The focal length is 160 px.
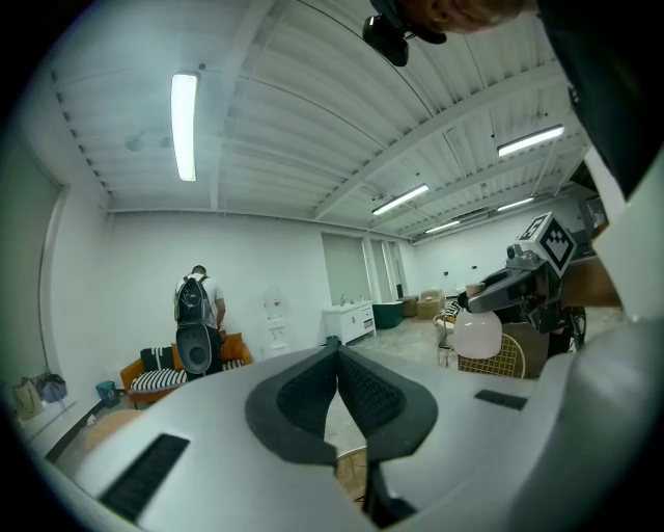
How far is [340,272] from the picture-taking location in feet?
12.659

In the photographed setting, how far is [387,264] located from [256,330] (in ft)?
13.943

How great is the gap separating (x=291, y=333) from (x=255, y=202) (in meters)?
2.525

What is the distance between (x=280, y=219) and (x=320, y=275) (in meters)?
1.453

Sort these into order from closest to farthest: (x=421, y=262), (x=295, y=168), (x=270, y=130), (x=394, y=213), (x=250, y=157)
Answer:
(x=270, y=130)
(x=250, y=157)
(x=295, y=168)
(x=394, y=213)
(x=421, y=262)

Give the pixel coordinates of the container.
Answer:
(476,336)

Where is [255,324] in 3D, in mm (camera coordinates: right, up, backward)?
(-1389, -944, -2419)

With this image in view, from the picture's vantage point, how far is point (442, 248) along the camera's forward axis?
5.305 metres

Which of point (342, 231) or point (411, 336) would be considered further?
point (342, 231)

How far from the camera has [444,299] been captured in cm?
417.1

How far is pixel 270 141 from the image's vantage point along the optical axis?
1.474 metres

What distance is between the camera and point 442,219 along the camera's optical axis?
14.700 feet

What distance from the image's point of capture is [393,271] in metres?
5.223

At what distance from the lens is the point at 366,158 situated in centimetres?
202.4

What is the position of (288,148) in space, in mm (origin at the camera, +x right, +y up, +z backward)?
(-606, 1503, -1634)

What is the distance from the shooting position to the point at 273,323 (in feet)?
7.526

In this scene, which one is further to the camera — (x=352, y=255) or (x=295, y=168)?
(x=352, y=255)

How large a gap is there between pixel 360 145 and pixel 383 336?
3.565m
